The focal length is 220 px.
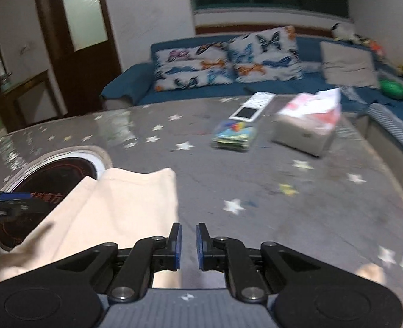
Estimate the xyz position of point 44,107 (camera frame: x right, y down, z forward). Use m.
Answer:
(-1.929, -0.736, 2.186)

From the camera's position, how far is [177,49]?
1719 millimetres

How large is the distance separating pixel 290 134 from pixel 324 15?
108.41 inches

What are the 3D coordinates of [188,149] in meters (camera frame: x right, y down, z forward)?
(-0.022, -0.025, 0.368)

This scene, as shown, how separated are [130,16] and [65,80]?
1111mm

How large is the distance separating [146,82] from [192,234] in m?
1.57

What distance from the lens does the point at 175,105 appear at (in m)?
0.53

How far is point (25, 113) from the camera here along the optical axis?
2185 mm

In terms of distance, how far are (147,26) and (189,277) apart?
2154mm

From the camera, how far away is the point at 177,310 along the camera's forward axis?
47 millimetres

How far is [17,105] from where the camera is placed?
1972mm

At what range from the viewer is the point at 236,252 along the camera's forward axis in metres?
0.08

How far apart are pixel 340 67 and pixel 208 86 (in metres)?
1.24

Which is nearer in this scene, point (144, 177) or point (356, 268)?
point (356, 268)

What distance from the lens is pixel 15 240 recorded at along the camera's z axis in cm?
23.6

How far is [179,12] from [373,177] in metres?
2.05

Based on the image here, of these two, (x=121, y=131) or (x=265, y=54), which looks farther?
(x=265, y=54)

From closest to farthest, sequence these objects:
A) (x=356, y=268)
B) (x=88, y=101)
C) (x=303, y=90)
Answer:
1. (x=356, y=268)
2. (x=303, y=90)
3. (x=88, y=101)

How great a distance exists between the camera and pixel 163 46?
176.5 cm

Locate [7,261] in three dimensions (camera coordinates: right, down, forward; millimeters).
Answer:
(-271, 134, 197)

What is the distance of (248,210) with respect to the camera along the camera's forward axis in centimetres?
25.0

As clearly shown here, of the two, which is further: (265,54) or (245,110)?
(265,54)

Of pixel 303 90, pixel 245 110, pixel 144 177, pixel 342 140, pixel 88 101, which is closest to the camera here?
pixel 144 177
